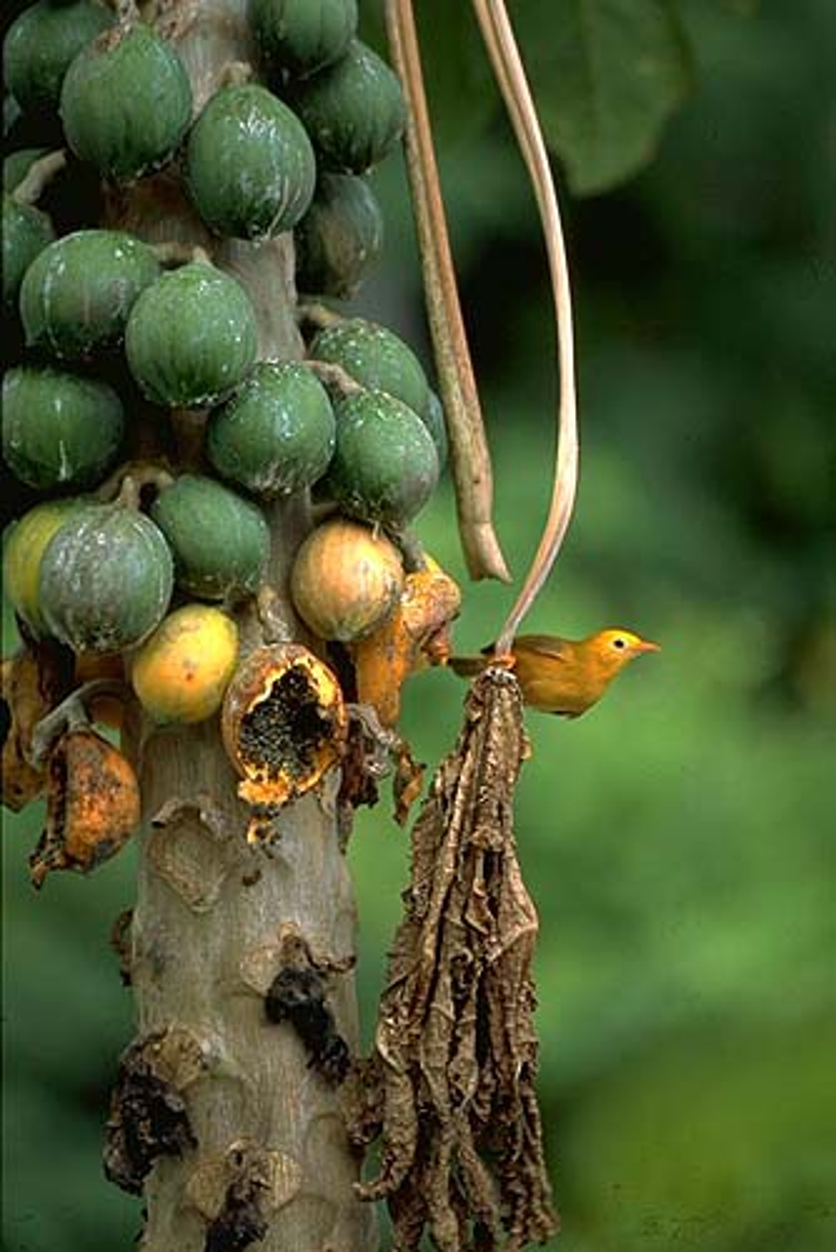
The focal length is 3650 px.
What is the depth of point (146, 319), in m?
2.148
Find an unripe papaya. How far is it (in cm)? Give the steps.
Location: (126, 103)
Edges: (113, 179), (138, 23)
Size in pixels = √((138 - 113)² + (179 - 23)²) = 158 px
True size ≈ 9.4 cm
Distance = focal length × true size / size in pixels = 3650 × 9.4 / 158 = 217.2 cm
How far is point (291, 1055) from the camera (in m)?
2.215
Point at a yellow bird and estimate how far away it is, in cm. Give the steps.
Location: (564, 667)
Edges: (456, 672), (657, 649)
Size in pixels = √((657 - 456)² + (672 - 649)²) = 202 px
True size ≈ 13.0 cm
Distance = focal length × true size / size in pixels = 3650 × 13.0 / 202 = 234.9 cm
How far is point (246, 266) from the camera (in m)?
2.238
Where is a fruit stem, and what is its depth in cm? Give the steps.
Location: (71, 717)
Edges: (28, 754), (113, 679)
Size in pixels = √((113 - 28)² + (754 - 679)²) = 113 px
True size ≈ 7.0 cm
Distance = focal length × true size / size in pixels = 3650 × 7.0 / 113 = 226.1 cm
